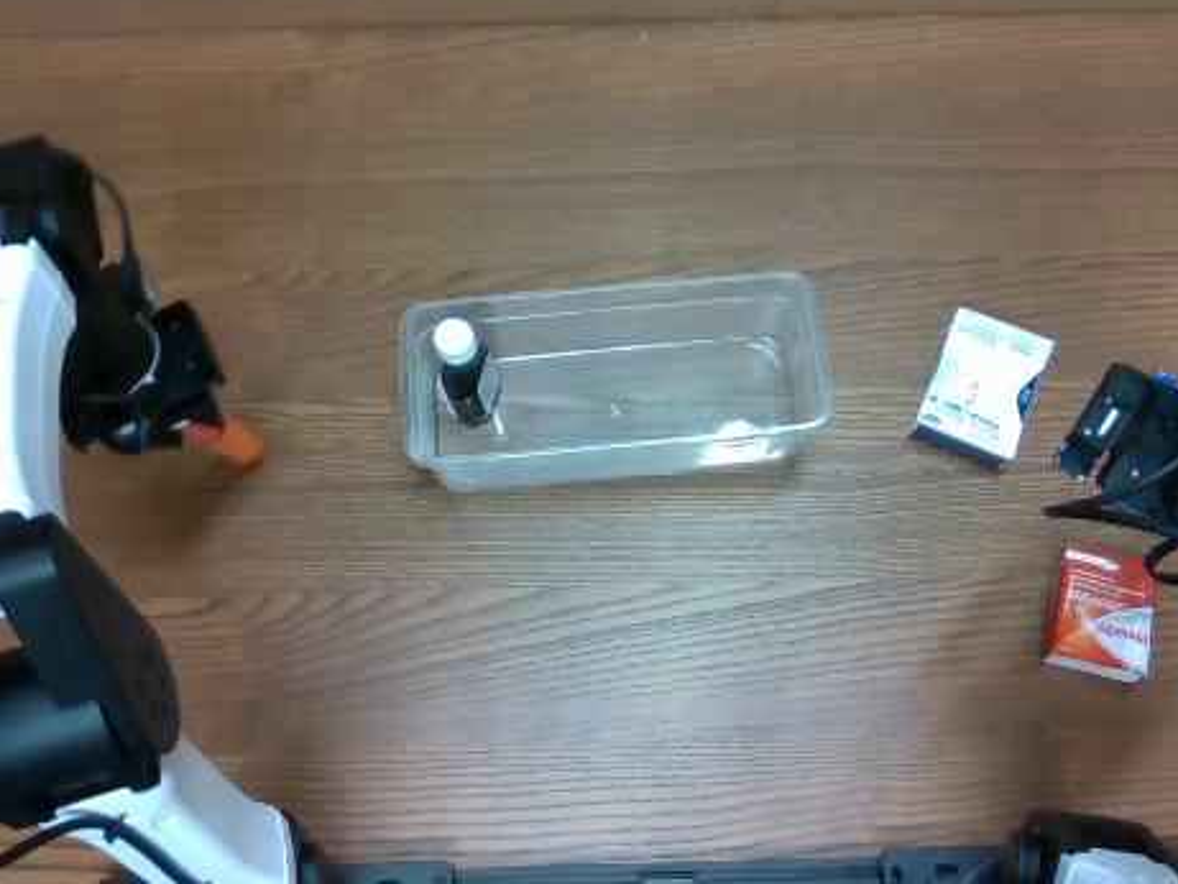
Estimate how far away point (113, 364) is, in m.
0.683
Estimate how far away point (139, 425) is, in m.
0.733
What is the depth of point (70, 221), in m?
0.604
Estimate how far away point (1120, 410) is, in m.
0.643
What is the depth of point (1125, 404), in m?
0.643
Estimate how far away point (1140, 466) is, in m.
0.625
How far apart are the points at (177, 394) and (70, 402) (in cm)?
7.1
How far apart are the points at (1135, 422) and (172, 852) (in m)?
0.539
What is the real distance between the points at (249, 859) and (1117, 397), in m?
0.537
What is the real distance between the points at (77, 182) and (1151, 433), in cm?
62.4
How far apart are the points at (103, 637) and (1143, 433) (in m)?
0.518
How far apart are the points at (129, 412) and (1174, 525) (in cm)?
61.4
